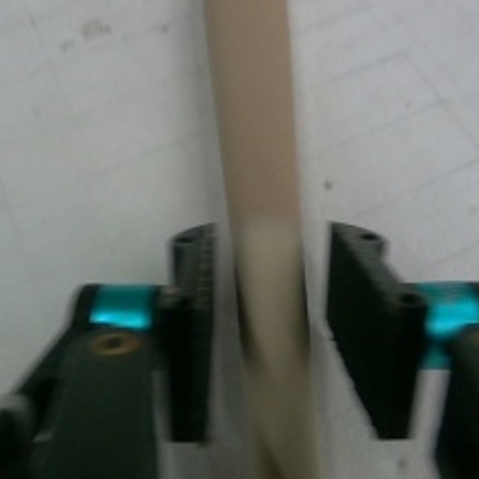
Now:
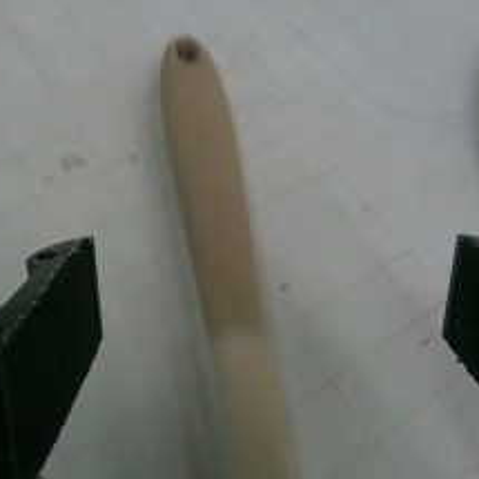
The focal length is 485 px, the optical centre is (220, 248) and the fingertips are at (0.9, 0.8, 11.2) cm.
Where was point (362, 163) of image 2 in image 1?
[439, 48]
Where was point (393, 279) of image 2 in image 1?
[463, 188]
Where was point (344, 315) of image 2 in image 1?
[397, 224]
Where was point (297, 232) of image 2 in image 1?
[350, 124]
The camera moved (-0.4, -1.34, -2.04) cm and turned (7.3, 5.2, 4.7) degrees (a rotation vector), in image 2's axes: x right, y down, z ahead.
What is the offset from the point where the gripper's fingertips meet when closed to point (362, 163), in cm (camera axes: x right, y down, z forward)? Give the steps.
Match in image 1: (439, 48)
Lens distortion: small
Without the rotation = (439, 48) rotated by (-7.3, -5.2, -4.7) degrees = (367, 108)
Parallax in y = 108 - 163 = -55 px
Pixels from centre = 108 - 248 = -140 px
Depth = (focal length × move down - pixels from centre × move ahead) / parallax = (485 × (-1.34) - (-140) × (-2.04)) / (-55) = (-649.9 - 285.6) / (-55) = -935.5 / (-55) = 17.0 cm
Right of the camera = (x - centre x) × depth / focal length = (362 - 220) × 17.0 / 485 = 5.0 cm
Down from the camera = (y - centre y) × depth / focal length = (163 - 248) × 17.0 / 485 = -3.0 cm
Offset = (right, down, depth) - fingertips = (5.0, -3.0, 17.0) - (0.9, 0.8, 11.2) = (4.1, -3.8, 5.8) cm
Would closing now pinch that exact spot? no
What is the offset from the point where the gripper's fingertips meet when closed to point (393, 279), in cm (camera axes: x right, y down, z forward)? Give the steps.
Match in image 1: (463, 188)
Lens distortion: small
Without the rotation = (463, 188) rotated by (-7.3, -5.2, -4.7) degrees = (405, 234)
Parallax in y = 234 - 279 = -45 px
Pixels from centre = 234 - 248 = -14 px
Depth = (focal length × move down - pixels from centre × move ahead) / parallax = (485 × (-1.34) - (-14) × (-2.04)) / (-45) = (-649.9 - 28.56) / (-45) = -678.46 / (-45) = 15.1 cm
Right of the camera = (x - centre x) × depth / focal length = (393 - 220) × 15.1 / 485 = 5.4 cm
Down from the camera = (y - centre y) × depth / focal length = (279 - 248) × 15.1 / 485 = 1.0 cm
Offset = (right, down, depth) - fingertips = (5.4, 1.0, 15.1) - (0.9, 0.8, 11.2) = (4.5, 0.2, 3.9) cm
Would closing now pinch that exact spot? no
